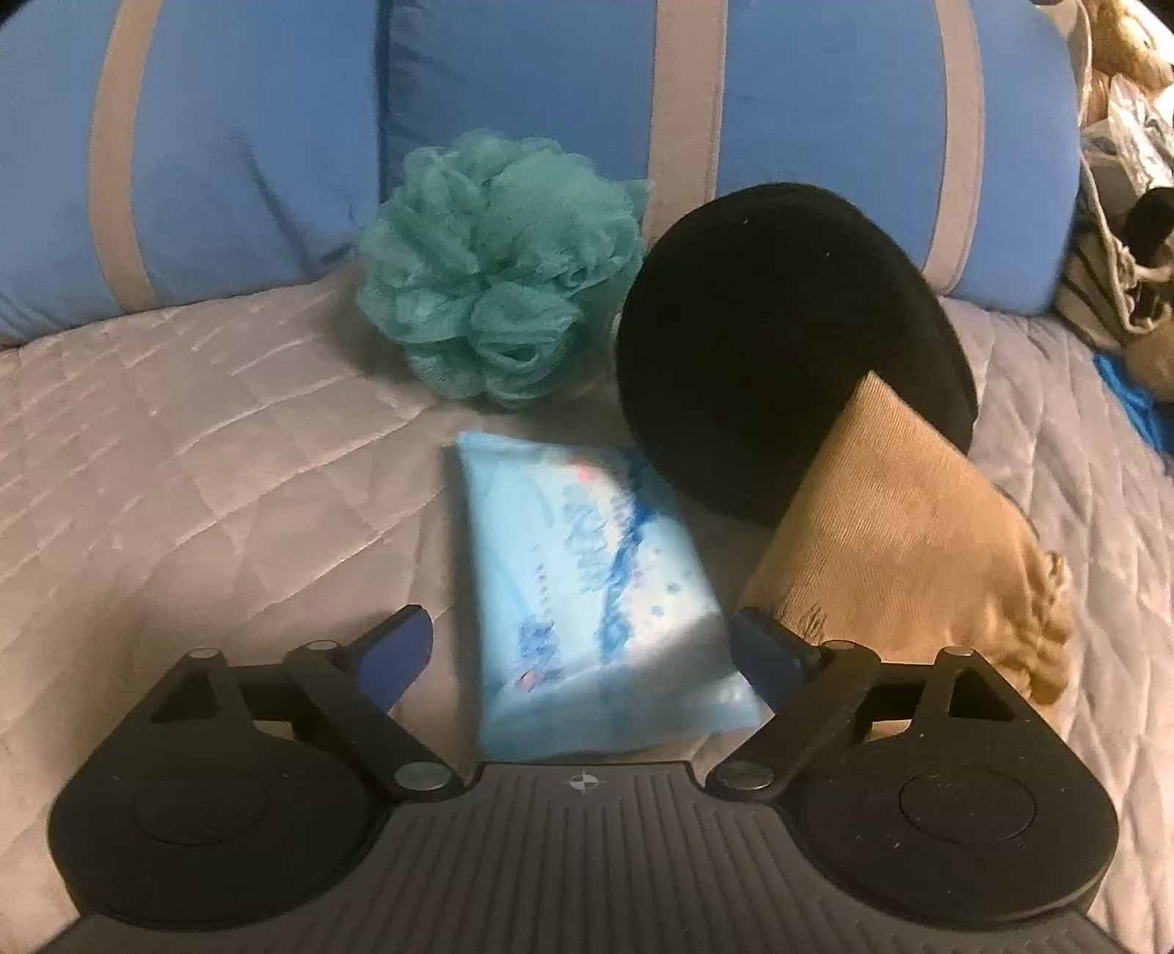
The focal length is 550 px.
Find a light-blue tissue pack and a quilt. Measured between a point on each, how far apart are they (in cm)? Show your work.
Light-blue tissue pack: pixel (594, 601), depth ≈ 15.5 cm
Quilt: pixel (183, 456), depth ≈ 19.5 cm
Difference across the image ≈ 18.7 cm
Depth difference = 19.5 − 15.5 = 4.0 cm
Straight-line distance = √(difference across the image² + depth difference²) = √(18.7² + 4.0²) = 19.1 cm
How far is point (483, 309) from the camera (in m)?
0.20
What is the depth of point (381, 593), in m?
0.17
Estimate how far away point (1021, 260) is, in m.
0.32
